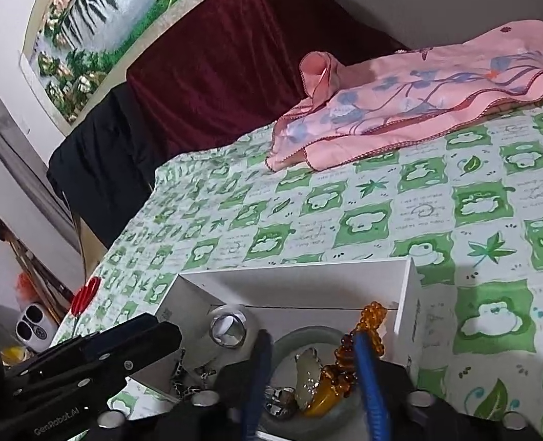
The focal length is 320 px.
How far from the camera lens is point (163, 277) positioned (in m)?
0.359

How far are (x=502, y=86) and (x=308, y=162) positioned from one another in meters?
0.238

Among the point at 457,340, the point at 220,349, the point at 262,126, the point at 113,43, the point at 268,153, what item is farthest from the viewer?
the point at 113,43

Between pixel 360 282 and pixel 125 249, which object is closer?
pixel 360 282

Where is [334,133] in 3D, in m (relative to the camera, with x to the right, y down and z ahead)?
(0.069, -0.100, 0.347)

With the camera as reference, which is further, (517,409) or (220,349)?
(220,349)

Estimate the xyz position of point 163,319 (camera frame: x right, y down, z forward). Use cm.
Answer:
(-8.6, 7.5, 22.8)

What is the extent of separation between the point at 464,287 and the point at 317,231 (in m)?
0.137

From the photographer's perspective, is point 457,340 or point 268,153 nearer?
point 457,340

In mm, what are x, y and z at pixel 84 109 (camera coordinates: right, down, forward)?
(-751, -459, 1041)

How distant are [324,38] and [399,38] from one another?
18.4 cm

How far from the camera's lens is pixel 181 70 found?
57.6cm

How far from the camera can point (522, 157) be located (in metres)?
0.192

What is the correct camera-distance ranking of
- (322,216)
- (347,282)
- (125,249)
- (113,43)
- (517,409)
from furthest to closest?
(113,43) → (125,249) → (322,216) → (347,282) → (517,409)

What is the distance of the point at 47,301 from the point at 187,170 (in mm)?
2365

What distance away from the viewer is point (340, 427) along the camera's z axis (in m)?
0.127

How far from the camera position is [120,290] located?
415 mm

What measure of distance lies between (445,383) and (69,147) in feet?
3.862

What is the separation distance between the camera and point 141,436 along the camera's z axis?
0.062 m

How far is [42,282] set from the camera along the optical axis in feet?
6.902

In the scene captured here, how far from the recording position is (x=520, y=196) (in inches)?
6.65

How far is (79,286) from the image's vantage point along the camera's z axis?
238.3cm

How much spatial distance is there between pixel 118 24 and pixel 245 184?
75.9 cm
